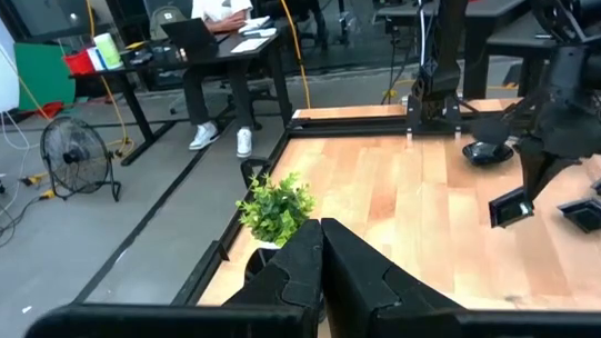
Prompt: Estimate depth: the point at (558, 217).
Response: 59 cm

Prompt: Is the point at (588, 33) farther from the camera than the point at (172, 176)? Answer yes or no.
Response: no

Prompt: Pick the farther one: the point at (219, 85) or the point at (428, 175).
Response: the point at (219, 85)

